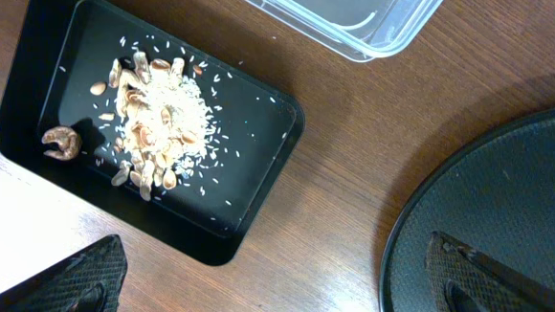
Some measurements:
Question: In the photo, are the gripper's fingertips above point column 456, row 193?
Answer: No.

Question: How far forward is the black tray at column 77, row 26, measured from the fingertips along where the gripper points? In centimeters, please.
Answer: Roughly 25.6 cm ahead of the tips.

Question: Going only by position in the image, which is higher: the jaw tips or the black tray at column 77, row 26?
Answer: The black tray at column 77, row 26 is higher in the image.

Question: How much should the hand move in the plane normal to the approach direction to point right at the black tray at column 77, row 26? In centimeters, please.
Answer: The alignment correction needed for the black tray at column 77, row 26 in the tool frame is 20.2 cm to the left and 4.0 cm up.

